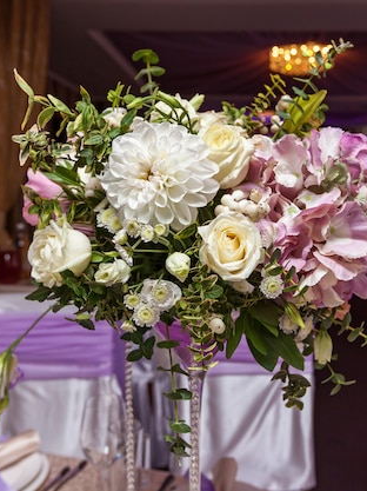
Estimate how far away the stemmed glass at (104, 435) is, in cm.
93.2
